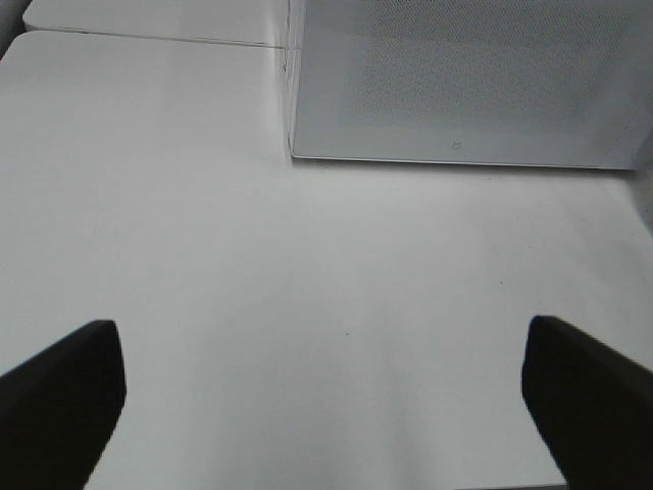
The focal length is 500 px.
camera distance difference the spot at column 392, row 251 vs the spot at column 182, row 456 - 13 cm.
camera range to the spot at column 14, row 145 - 52 cm.
measured depth of the spot at column 629, row 155 - 55 cm.
camera-to-spot at column 96, row 117 distance - 57 cm.
